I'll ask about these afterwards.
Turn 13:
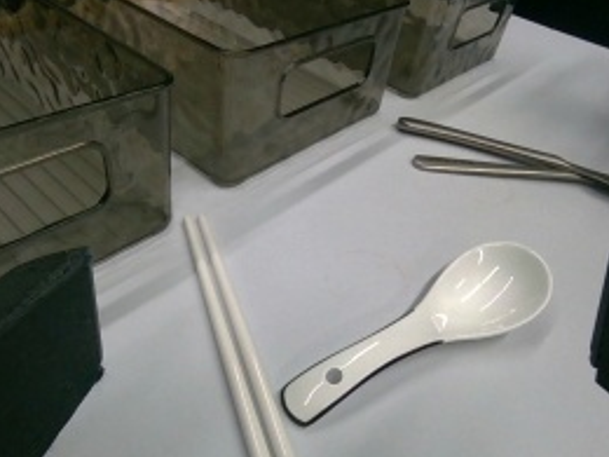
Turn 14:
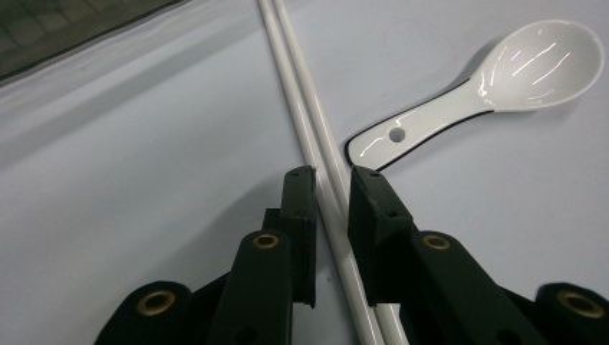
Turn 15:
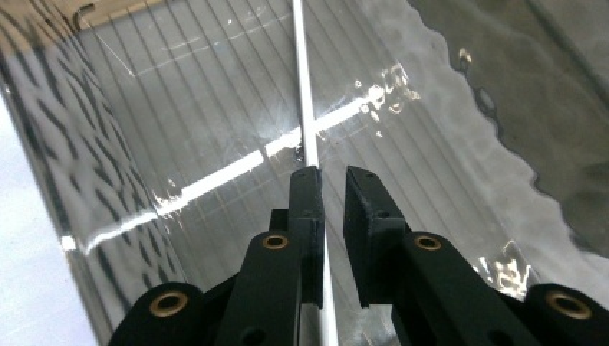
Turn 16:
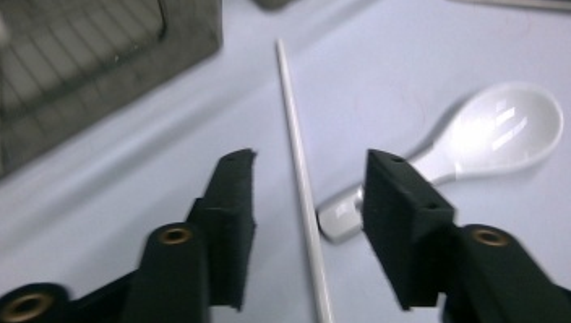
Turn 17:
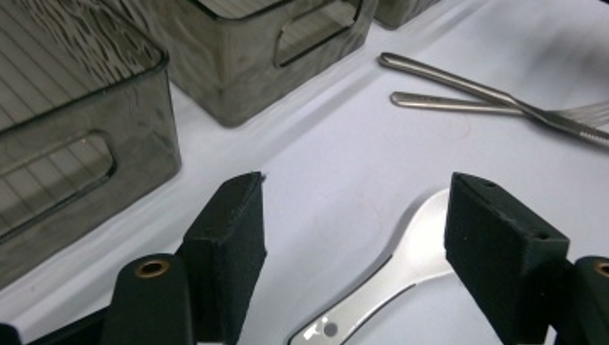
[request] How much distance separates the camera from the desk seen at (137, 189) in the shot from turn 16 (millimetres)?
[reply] 164
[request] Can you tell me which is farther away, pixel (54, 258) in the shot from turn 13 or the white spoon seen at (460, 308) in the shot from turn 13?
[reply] white spoon seen at (460, 308) in the shot from turn 13
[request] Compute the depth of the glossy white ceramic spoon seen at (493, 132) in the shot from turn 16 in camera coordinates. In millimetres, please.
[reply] 197
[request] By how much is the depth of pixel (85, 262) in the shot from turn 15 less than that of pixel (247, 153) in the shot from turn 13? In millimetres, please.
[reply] 203
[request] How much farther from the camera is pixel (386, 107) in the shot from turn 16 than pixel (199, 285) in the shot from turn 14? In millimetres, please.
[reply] 108
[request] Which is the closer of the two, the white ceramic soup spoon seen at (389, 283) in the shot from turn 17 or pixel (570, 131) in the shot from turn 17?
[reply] white ceramic soup spoon seen at (389, 283) in the shot from turn 17
